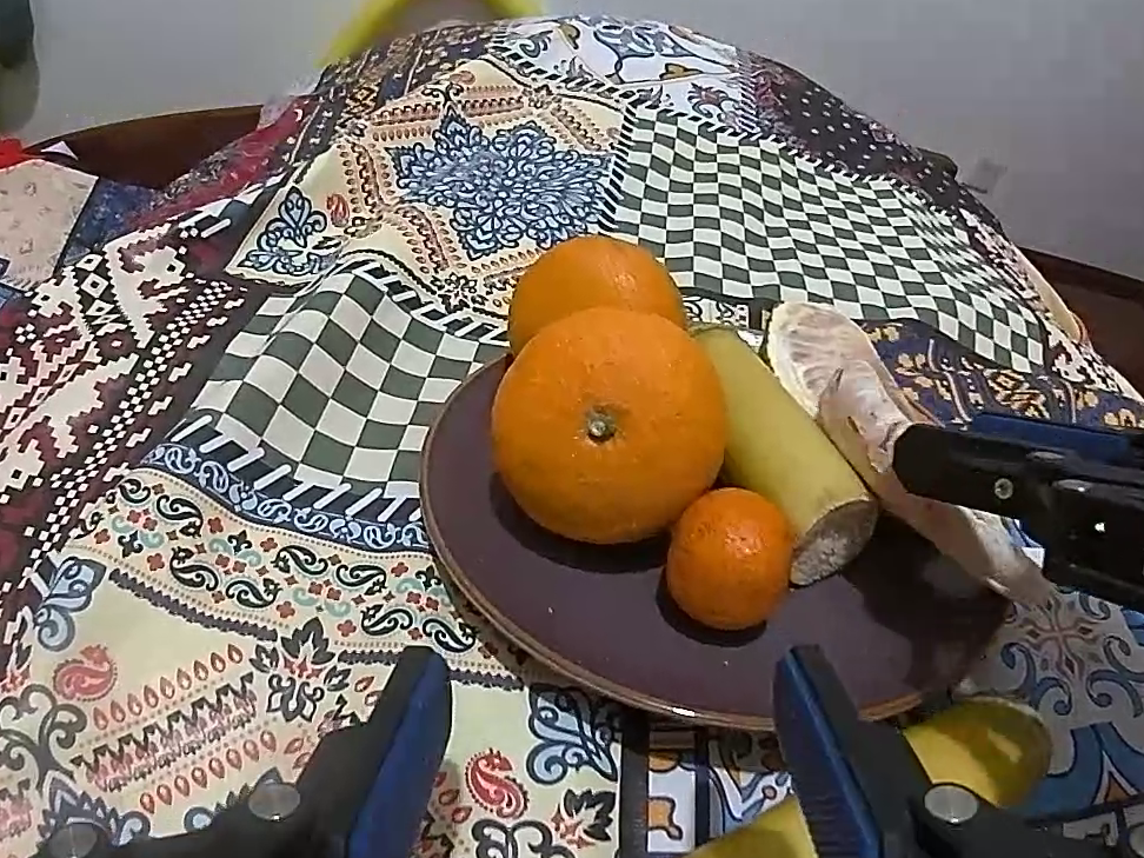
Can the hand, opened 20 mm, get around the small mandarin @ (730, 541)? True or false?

False.

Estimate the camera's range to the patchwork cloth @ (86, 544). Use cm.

15.6

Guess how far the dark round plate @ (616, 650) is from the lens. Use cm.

18.0

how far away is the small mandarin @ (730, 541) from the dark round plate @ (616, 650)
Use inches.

1.6

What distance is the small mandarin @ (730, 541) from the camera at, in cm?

18.1

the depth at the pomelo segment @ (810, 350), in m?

0.274

